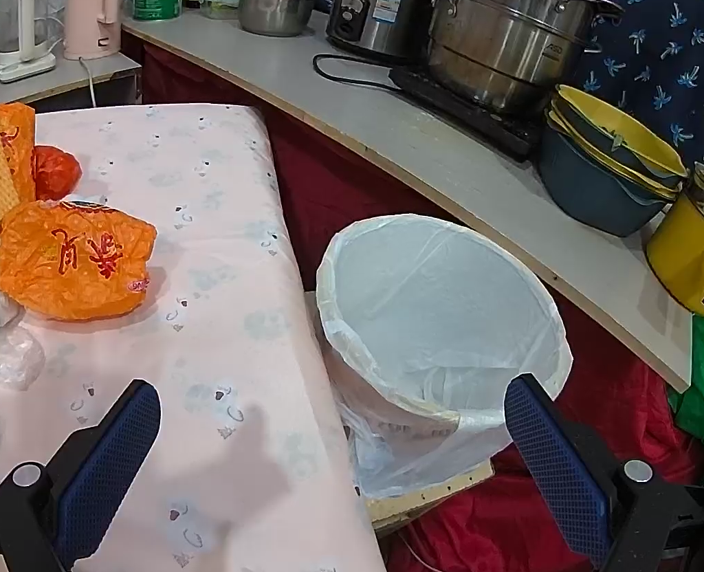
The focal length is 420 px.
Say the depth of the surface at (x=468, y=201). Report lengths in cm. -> Approx. 49.0 cm
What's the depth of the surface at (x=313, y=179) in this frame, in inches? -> Approx. 29.3 in
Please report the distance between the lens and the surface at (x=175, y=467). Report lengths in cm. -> Approx. 23.6 cm
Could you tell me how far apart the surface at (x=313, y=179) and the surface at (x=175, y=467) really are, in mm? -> Approx. 596 mm
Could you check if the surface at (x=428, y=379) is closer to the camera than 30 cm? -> No
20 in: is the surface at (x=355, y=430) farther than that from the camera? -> No
